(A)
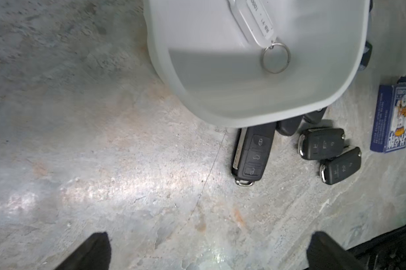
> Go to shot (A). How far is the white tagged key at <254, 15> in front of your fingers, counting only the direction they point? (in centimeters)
~13.5 cm.
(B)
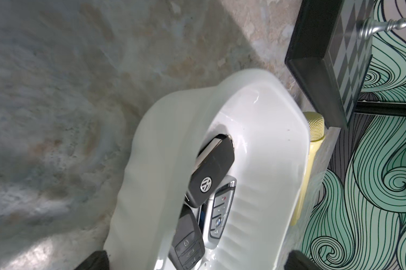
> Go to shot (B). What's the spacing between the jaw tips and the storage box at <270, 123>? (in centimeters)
~12.3 cm.
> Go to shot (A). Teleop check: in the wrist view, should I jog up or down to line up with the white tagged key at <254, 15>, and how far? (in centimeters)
Up by 7.5 cm.
